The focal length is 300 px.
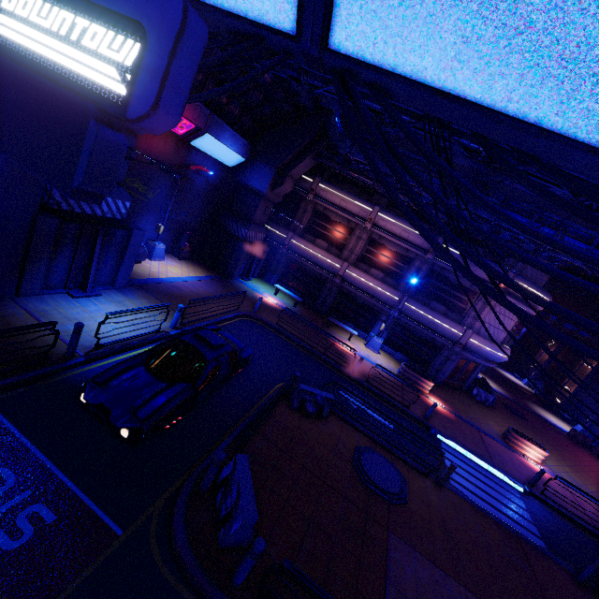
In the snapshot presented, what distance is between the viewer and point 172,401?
746 cm

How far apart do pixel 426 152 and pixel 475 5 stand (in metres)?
1.41

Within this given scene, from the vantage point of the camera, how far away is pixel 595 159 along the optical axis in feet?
10.9

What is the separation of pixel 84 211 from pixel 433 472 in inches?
654

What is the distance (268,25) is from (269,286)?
2076 cm

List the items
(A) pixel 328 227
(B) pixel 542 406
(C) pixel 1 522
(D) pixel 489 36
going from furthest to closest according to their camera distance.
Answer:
(B) pixel 542 406
(A) pixel 328 227
(C) pixel 1 522
(D) pixel 489 36

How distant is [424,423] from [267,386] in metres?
8.97

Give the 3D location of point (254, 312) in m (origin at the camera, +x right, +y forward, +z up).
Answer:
(-2.71, 17.91, -0.76)

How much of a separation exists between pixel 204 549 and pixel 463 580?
703cm

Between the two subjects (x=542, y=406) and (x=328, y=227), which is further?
(x=542, y=406)

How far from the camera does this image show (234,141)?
18516mm

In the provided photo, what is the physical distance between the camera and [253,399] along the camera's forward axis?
10.9 m

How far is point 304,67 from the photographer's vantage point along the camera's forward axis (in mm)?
7480

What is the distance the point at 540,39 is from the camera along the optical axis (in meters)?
2.97

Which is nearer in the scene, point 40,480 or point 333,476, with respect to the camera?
point 40,480

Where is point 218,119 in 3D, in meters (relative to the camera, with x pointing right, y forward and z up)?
(-4.46, 16.50, 9.93)

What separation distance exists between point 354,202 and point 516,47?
19.7m

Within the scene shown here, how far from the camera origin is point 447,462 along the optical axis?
13.4m

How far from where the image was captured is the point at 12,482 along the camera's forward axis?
17.9 feet

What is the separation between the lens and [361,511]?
8.36 meters

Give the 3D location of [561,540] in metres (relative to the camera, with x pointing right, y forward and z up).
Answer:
(10.56, 12.09, -9.73)

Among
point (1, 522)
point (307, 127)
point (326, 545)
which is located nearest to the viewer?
point (1, 522)

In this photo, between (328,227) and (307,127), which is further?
(328,227)
